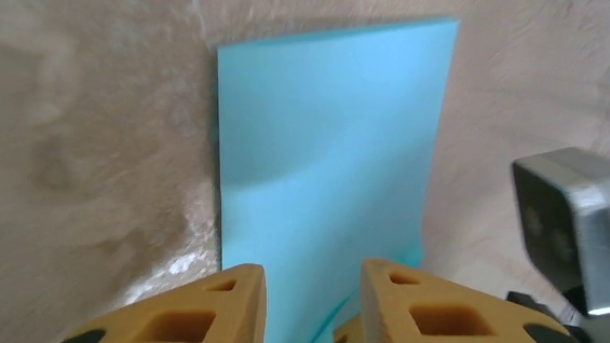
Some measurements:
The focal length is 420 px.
Question: Is the blue paper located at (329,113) beyond where the jaws end up after a 1.7 cm advance along their pointing direction?
A: Yes B: No
Answer: A

Question: Which direction and how far sideways to align the fingertips with the blue paper?
Answer: 0.6 cm to the right

Question: by how far is the blue paper above or below the gripper axis in the wrist cam image
A: 2.2 cm up B: 2.2 cm down
Answer: A

